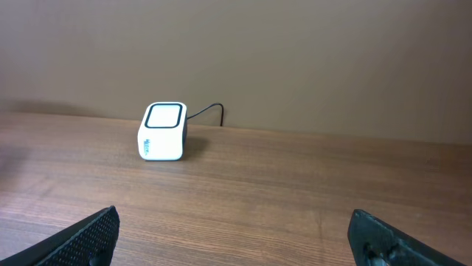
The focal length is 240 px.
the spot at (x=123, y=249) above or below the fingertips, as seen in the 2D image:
below
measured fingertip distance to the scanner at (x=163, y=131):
40.8 centimetres
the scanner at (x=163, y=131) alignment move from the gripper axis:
14.2 centimetres to the left, 12.4 centimetres down
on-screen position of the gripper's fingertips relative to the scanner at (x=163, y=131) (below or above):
below
